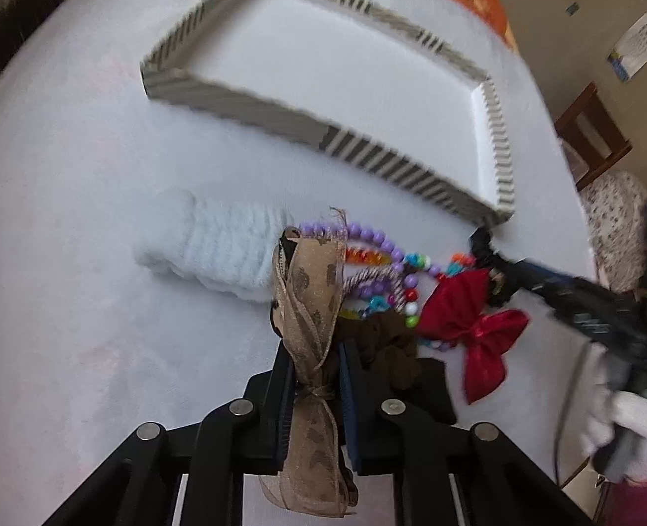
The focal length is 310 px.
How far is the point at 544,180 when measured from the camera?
0.375m

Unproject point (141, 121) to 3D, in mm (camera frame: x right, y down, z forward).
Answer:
(-134, -106, 179)

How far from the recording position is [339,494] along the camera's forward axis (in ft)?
0.279

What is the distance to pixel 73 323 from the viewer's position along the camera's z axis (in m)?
0.132

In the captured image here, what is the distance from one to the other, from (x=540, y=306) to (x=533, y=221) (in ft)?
0.366

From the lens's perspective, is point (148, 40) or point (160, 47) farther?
point (148, 40)

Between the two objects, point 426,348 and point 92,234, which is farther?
point 426,348

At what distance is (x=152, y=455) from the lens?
0.052 meters

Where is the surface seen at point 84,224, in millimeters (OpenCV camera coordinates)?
(-151, -25, 148)

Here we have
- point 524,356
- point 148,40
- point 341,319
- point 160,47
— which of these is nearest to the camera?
point 341,319

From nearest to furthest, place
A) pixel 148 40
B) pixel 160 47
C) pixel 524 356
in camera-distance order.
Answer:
pixel 160 47
pixel 148 40
pixel 524 356

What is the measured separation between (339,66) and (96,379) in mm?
331

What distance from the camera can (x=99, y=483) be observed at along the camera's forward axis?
1.57 inches

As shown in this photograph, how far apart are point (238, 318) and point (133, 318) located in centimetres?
6.4

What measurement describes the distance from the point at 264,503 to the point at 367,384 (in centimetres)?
13.4

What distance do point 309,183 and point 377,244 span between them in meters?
0.064

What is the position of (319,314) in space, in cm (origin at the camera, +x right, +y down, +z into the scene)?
(-0.1, 1.9, 11.4)

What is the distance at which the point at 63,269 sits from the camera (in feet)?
0.448

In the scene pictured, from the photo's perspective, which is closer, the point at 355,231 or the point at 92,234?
the point at 92,234

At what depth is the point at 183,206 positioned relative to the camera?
0.472 feet

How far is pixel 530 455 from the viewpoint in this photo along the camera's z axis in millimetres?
229

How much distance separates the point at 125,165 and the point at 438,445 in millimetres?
223

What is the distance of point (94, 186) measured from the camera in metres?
0.156
